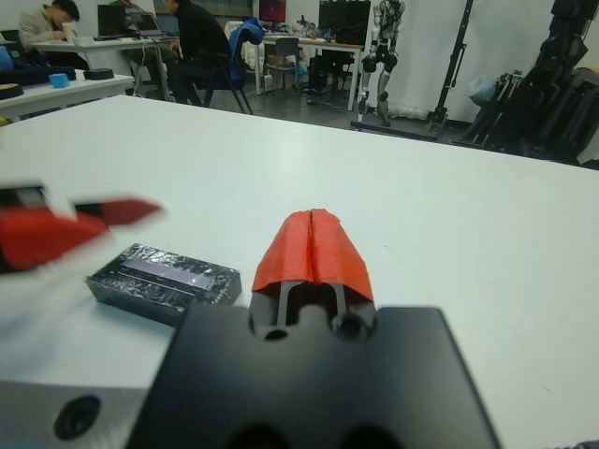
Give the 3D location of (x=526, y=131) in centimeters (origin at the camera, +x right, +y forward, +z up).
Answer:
(143.2, 181.6, 72.8)

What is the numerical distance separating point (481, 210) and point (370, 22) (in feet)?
9.862

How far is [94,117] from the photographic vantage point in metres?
0.647

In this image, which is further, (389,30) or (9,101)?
(389,30)

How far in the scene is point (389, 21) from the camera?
2540 millimetres

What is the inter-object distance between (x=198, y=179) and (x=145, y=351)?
295 mm

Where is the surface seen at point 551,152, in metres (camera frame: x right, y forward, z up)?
(1.815, 2.055, 0.674)

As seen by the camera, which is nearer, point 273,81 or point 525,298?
point 525,298

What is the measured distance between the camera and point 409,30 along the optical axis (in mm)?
2741

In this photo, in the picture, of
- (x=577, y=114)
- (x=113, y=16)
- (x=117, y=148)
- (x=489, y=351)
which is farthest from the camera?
(x=113, y=16)

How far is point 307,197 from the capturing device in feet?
1.347

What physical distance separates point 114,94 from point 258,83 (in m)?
3.201

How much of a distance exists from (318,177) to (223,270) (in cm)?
27.0

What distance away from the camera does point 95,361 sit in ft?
0.676

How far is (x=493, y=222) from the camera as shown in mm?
386

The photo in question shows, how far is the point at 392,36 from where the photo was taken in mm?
2605

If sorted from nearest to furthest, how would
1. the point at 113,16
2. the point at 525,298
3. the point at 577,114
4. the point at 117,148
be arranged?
1. the point at 525,298
2. the point at 117,148
3. the point at 577,114
4. the point at 113,16

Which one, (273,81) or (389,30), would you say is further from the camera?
(273,81)

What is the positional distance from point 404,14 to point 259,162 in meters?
3.174

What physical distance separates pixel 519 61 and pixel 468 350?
3409 mm

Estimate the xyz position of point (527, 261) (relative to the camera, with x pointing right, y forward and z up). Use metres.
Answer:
(0.255, 0.324, -0.023)

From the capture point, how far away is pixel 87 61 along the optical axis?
2.494 metres

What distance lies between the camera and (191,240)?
12.71 inches
